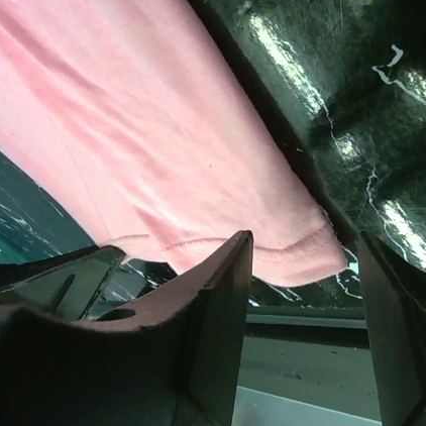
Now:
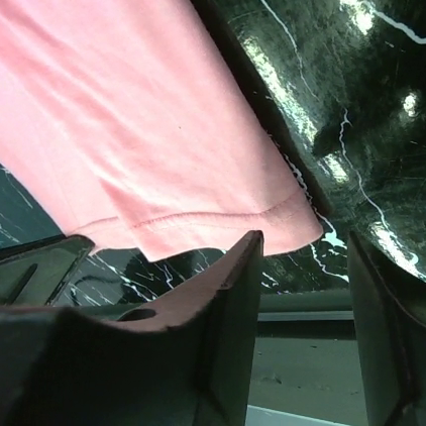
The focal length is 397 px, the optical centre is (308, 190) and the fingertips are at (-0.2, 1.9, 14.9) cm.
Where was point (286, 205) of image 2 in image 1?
[311, 240]
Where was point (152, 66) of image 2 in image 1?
[186, 114]
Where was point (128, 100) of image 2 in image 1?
[161, 138]
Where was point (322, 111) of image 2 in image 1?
[351, 165]
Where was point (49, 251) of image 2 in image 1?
[86, 262]
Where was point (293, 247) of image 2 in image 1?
[317, 277]
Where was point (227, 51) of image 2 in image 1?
[262, 109]
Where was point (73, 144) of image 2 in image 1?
[108, 175]
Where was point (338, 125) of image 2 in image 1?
[366, 178]
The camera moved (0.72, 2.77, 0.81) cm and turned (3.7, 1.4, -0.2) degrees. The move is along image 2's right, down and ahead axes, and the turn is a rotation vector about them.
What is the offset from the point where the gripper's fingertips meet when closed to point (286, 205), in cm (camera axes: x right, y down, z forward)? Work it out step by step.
Same point in image 1: (311, 240)
Lens distortion: small
Corrected for the turn = (311, 240) rotated by (-3.7, -1.4, 0.2) degrees = (301, 266)
Shift in y = 266 - 205 = 61 px
Pixels from centre = 266 - 190 = 76 px
Depth = (focal length × move down - pixels from centre × move ahead) / shift = (397 × 2.77 - 76 × 0.81) / 61 = (1099.69 - 61.56) / 61 = 1038.13 / 61 = 17.0 cm
Right of the camera = (x - centre x) × depth / focal length = (286 - 308) × 17.0 / 397 = -0.9 cm
Down from the camera = (y - centre y) × depth / focal length = (205 - 190) × 17.0 / 397 = 0.6 cm
Offset = (right, down, depth) - fingertips = (-0.9, 0.6, 17.0) - (-0.2, 1.9, 14.9) = (-0.7, -1.3, 2.1) cm
Would closing now pinch that exact spot? no
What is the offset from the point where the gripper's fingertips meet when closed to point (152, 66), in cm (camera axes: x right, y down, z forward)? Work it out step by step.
Same point in image 1: (186, 114)
Lens distortion: small
Corrected for the turn = (186, 114) rotated by (-3.7, -1.4, 0.2) degrees = (177, 139)
Shift in y = 139 - 66 = 73 px
Pixels from centre = 139 - 190 = -51 px
Depth = (focal length × move down - pixels from centre × move ahead) / shift = (397 × 2.77 - (-51) × 0.81) / 73 = (1099.69 - (-41.31)) / 73 = 1141 / 73 = 15.6 cm
Right of the camera = (x - centre x) × depth / focal length = (152 - 308) × 15.6 / 397 = -6.1 cm
Down from the camera = (y - centre y) × depth / focal length = (66 - 190) × 15.6 / 397 = -4.9 cm
Offset = (right, down, depth) - fingertips = (-6.1, -4.9, 15.6) - (-0.2, 1.9, 14.9) = (-5.9, -6.8, 0.7) cm
Would closing now pinch that exact spot? no
